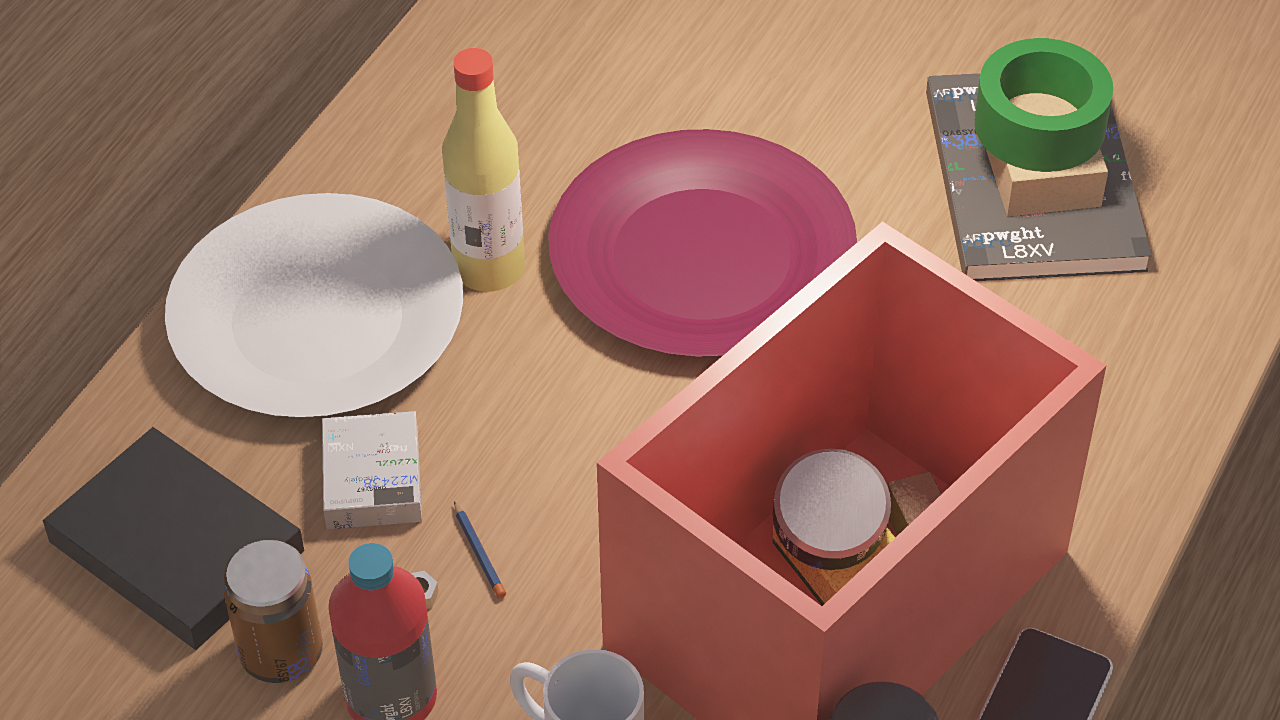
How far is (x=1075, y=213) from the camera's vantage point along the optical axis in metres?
2.11

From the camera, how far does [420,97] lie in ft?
7.32

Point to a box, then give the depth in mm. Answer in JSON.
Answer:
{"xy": [165, 533], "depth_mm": 1892}

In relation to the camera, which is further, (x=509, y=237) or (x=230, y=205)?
(x=230, y=205)

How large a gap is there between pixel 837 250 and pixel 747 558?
0.51 m

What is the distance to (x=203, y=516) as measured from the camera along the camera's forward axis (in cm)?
190.2

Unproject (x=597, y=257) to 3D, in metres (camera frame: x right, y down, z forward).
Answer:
(-0.035, -0.085, 2.097)

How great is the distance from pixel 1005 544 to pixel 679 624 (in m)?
0.24

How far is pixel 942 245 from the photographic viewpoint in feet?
6.94

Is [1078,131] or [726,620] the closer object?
[726,620]

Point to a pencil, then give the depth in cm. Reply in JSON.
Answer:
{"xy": [480, 552], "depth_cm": 190.6}

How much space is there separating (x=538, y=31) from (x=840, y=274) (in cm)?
59.0

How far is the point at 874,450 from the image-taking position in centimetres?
197.1

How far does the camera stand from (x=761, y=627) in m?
1.66

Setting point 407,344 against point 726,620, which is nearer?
point 726,620

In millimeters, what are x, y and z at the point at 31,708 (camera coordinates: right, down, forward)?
(-440, 252, 1829)

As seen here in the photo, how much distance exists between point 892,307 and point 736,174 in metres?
0.33

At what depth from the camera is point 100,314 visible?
2.90 meters

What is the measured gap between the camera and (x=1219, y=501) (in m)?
2.71
